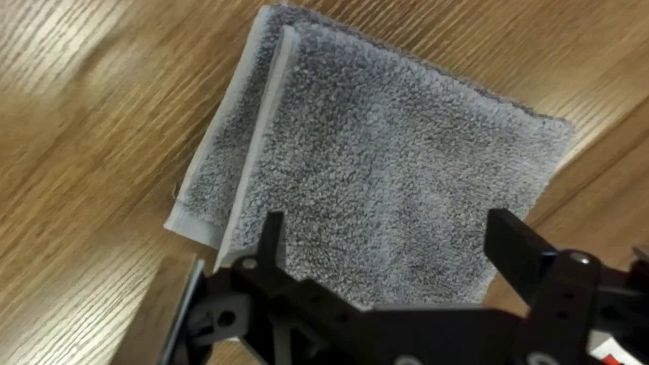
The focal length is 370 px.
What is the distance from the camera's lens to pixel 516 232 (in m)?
0.14

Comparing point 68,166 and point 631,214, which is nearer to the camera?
point 68,166

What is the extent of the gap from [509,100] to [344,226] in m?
0.12

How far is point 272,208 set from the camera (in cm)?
20.2

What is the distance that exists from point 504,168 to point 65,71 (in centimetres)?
23.1

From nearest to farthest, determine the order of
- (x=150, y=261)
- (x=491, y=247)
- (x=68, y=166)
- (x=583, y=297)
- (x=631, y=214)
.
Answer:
(x=583, y=297), (x=491, y=247), (x=68, y=166), (x=150, y=261), (x=631, y=214)

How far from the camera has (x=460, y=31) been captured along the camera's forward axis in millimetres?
191

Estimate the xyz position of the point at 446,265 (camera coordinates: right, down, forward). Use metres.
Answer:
(0.075, 0.051, 0.232)

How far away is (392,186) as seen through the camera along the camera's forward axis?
0.21 metres

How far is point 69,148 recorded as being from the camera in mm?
182

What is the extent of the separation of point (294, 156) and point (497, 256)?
0.346 feet

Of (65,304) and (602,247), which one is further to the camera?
(602,247)

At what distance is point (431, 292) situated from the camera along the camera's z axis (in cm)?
23.8

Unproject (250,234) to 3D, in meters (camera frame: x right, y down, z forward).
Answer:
(-0.042, 0.028, 0.206)

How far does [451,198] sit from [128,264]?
18.9cm

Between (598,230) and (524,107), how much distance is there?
0.11m

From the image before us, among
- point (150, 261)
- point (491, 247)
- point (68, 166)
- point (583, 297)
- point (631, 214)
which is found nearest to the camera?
point (583, 297)

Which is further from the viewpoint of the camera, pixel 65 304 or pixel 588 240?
pixel 588 240

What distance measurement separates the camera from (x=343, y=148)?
0.20 meters

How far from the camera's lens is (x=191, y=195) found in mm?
198

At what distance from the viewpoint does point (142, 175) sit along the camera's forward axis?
19.3 cm

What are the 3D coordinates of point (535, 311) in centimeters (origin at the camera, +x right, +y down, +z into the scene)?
(4.8, 2.9, 8.5)

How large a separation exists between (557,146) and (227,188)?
0.19m
